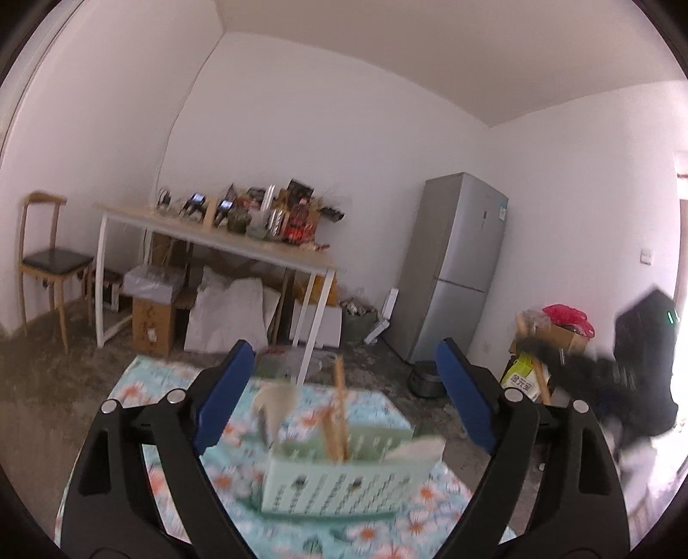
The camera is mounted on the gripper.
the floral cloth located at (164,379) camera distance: 0.37 meters.
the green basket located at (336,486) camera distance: 0.20 meters.
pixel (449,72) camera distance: 1.90 meters.
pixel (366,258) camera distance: 2.39 meters.
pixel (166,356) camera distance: 1.11 meters.
